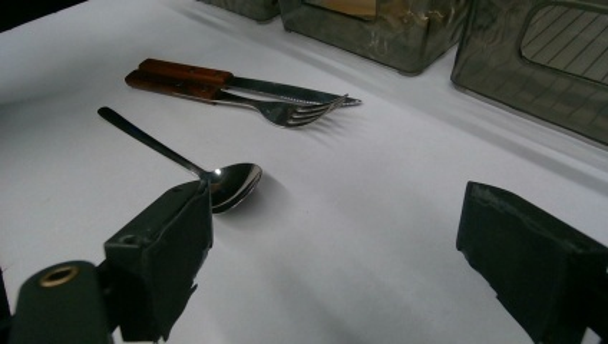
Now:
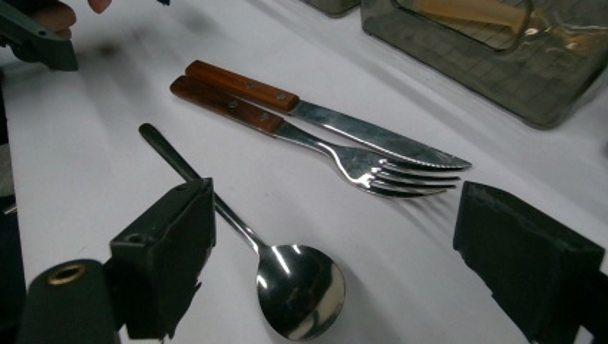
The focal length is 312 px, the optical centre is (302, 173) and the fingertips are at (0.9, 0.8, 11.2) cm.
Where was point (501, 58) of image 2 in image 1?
[371, 26]
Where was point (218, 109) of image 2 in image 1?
[166, 90]
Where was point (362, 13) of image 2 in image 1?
[282, 16]
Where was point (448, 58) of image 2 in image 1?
[342, 36]
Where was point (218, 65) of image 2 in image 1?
[166, 60]
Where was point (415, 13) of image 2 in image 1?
[315, 6]
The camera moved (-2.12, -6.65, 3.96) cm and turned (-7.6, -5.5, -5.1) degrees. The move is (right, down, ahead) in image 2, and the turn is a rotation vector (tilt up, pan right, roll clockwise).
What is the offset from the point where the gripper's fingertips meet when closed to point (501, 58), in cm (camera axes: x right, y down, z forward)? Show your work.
Same point in image 1: (371, 26)
Lens distortion: small
With the camera's turn undone = (371, 26) rotated by (7.6, 5.5, 5.1) degrees = (426, -25)
Disparity in y = -25 - 58 = -83 px
Pixels from centre = -25 - 173 = -198 px
Depth = (focal length * move down - pixels from centre * move ahead) / disparity = (312 * (-6.65) - (-198) * 3.96) / (-83) = (-2074.8 - (-784.08)) / (-83) = -1290.72 / (-83) = 15.6 cm
Right of the camera = (x - centre x) * depth / focal length = (501 - 302) * 15.6 / 312 = 10.0 cm
Down from the camera = (y - centre y) * depth / focal length = (58 - 173) * 15.6 / 312 = -5.8 cm
From the fingertips = (right, down, depth) - fingertips = (10.0, -5.8, 15.6) - (0.9, 0.8, 11.2) = (9.1, -6.6, 4.4) cm
Is that point where the fingertips would close? no
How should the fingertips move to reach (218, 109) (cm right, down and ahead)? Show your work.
Same point in image 1: (166, 90)
Lens distortion: small
With the camera's turn undone = (166, 90) rotated by (7.6, 5.5, 5.1) degrees = (205, 37)
Disparity in y = 37 - 109 = -72 px
Pixels from centre = 37 - 173 = -136 px
Depth = (focal length * move down - pixels from centre * move ahead) / disparity = (312 * (-6.65) - (-136) * 3.96) / (-72) = (-2074.8 - (-538.56)) / (-72) = -1536.24 / (-72) = 21.3 cm
Right of the camera = (x - centre x) * depth / focal length = (218 - 302) * 21.3 / 312 = -5.7 cm
Down from the camera = (y - centre y) * depth / focal length = (109 - 173) * 21.3 / 312 = -4.4 cm
From the fingertips = (right, down, depth) - fingertips = (-5.7, -4.4, 21.3) - (0.9, 0.8, 11.2) = (-6.6, -5.2, 10.1) cm
Is that point where the fingertips would close? no
